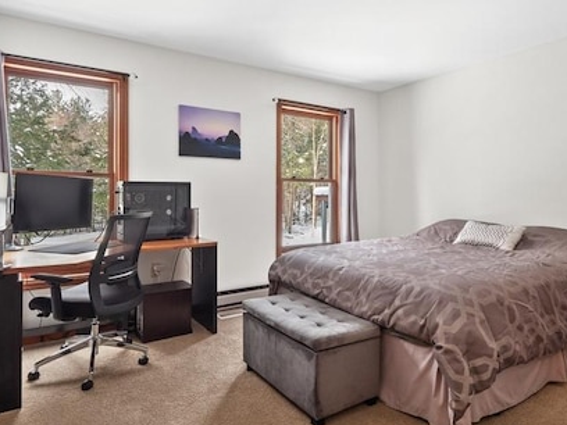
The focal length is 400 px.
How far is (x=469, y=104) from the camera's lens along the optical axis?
426cm

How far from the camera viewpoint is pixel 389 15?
308 centimetres

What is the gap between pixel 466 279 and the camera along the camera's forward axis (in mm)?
2285

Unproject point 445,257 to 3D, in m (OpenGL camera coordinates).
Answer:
(1.25, -0.34, -3.11)

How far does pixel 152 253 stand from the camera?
12.0 feet

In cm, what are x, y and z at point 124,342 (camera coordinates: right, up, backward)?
(-112, -91, -286)

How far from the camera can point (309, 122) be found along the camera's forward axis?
4.93m

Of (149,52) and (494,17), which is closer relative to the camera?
(494,17)

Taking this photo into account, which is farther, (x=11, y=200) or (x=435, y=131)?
(x=435, y=131)

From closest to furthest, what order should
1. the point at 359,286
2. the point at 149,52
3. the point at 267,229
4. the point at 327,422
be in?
the point at 327,422, the point at 359,286, the point at 149,52, the point at 267,229

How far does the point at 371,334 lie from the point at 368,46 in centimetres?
266

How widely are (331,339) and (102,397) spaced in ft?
4.57

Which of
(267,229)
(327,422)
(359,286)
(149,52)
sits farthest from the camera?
(267,229)

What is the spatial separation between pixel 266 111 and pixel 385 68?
1.39m

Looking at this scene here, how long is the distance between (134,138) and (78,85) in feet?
2.09

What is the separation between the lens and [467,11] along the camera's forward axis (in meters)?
2.99

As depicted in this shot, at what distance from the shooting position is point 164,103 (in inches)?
148

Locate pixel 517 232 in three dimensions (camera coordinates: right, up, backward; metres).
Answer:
(2.02, -0.17, -3.49)

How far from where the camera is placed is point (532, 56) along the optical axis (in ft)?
12.2

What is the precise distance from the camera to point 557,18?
10.2 feet

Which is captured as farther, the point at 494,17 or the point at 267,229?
the point at 267,229

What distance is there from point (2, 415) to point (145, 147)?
225 cm

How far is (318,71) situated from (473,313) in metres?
3.24
